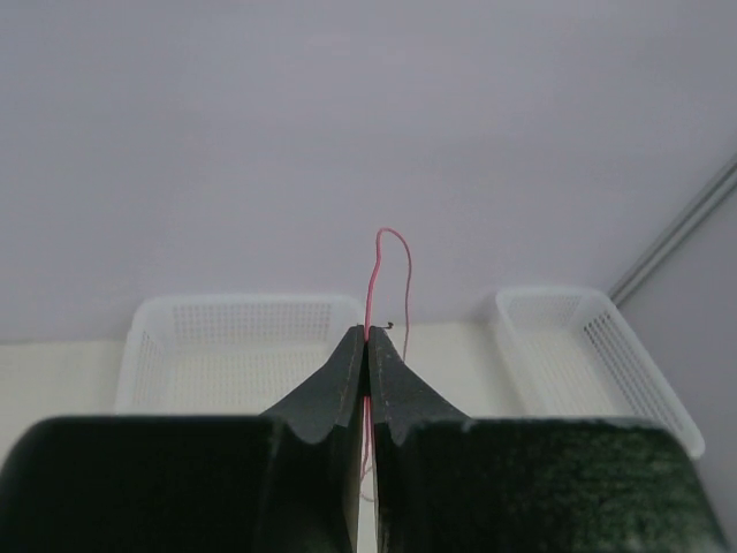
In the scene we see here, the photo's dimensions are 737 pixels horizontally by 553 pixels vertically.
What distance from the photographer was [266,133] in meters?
0.519

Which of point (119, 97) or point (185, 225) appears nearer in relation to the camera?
point (119, 97)

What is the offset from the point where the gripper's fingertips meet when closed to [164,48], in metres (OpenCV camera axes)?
(-0.198, -0.243, 0.281)

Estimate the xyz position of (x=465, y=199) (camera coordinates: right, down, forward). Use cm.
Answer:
(14.0, -12.4, 66.7)

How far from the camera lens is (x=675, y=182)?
737 millimetres

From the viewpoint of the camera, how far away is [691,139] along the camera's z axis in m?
0.672

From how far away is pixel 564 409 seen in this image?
0.825 metres

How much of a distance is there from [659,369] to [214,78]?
36.11 inches

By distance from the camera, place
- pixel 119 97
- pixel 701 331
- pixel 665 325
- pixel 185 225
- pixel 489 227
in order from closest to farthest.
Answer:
pixel 119 97 → pixel 185 225 → pixel 489 227 → pixel 701 331 → pixel 665 325

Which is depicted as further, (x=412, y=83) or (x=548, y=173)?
(x=548, y=173)

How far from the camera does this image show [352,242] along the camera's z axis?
0.684 m

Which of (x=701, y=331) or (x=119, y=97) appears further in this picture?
(x=701, y=331)

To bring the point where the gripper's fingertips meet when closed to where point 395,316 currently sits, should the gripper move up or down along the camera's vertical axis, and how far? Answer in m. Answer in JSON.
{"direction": "down", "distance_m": 0.044}

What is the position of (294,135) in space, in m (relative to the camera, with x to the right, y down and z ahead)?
(-0.090, -0.174, 0.529)

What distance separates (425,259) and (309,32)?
1.308 feet

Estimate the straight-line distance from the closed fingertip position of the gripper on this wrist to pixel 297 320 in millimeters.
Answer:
630

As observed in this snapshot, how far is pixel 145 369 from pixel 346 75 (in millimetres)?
473

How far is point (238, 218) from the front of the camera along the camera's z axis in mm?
603

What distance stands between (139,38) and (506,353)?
72.6 centimetres

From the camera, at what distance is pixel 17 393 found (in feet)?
2.112

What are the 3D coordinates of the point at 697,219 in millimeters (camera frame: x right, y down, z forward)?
(579, -114, 792)

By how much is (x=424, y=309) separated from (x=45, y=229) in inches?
23.58

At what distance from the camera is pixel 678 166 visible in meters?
0.711

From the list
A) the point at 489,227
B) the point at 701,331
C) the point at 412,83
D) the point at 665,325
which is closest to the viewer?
the point at 412,83

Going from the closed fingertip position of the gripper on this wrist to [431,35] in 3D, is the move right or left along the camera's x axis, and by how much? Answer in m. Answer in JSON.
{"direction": "right", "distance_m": 0.066}

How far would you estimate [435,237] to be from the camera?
0.714 metres

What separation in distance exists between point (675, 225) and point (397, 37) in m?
0.652
